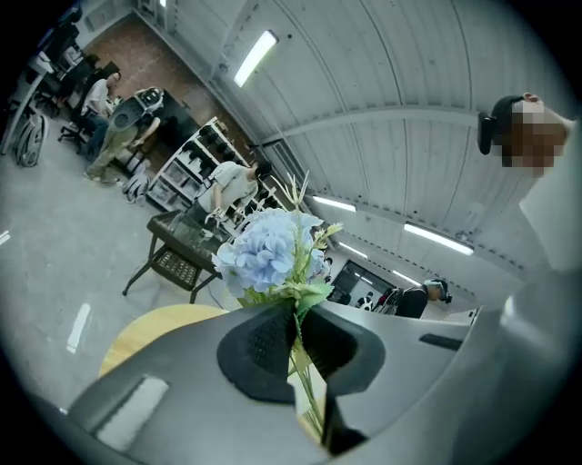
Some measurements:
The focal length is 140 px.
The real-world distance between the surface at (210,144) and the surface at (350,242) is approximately 15.8 feet.
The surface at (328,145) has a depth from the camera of 7.2 feet.
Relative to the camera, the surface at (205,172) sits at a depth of 7.3 feet.
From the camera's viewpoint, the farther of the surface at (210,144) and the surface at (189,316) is the surface at (210,144).
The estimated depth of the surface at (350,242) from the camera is 15.1 feet.
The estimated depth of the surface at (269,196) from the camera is 10.7 feet.
